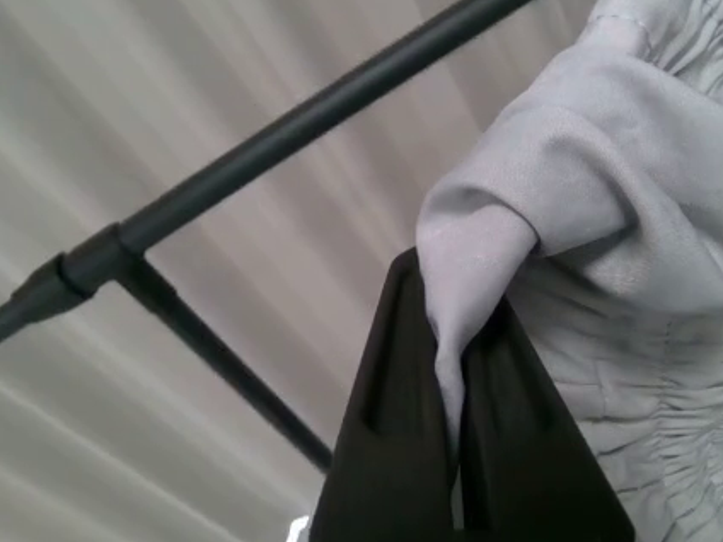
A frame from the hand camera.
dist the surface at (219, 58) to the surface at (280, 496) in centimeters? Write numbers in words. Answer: one hundred five centimetres
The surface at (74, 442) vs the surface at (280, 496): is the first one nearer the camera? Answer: yes
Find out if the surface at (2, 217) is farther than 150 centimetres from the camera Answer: no
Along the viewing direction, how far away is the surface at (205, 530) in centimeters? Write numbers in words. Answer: one hundred forty centimetres
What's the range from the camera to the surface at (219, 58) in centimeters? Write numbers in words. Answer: ninety centimetres
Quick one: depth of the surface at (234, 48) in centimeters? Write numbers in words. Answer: eighty-nine centimetres
